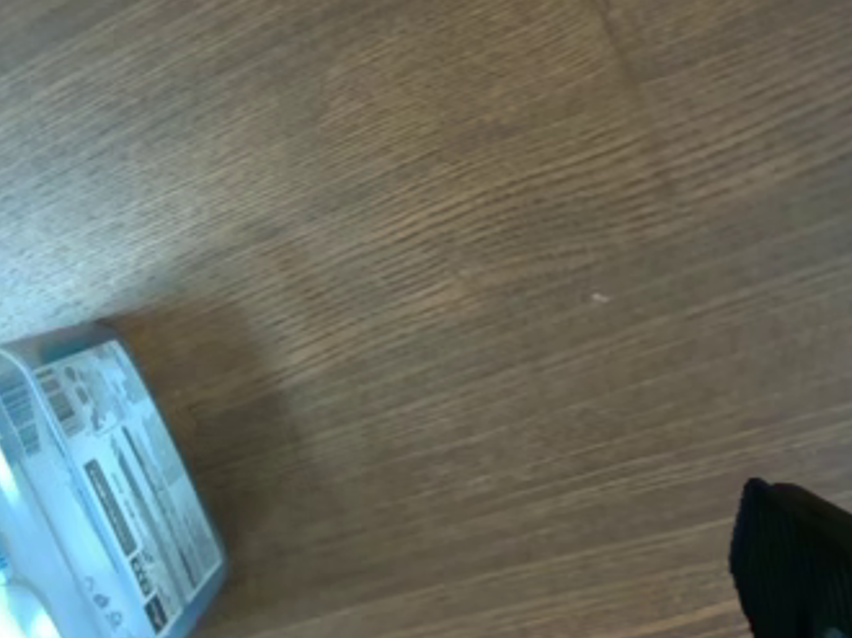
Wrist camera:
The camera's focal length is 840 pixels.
Tell me the end-effector-frame translation to the container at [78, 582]. Give it in centimeters. No need to be exact. That's 8 centimetres to the left, 12 centimetres down and 10 centimetres forward.
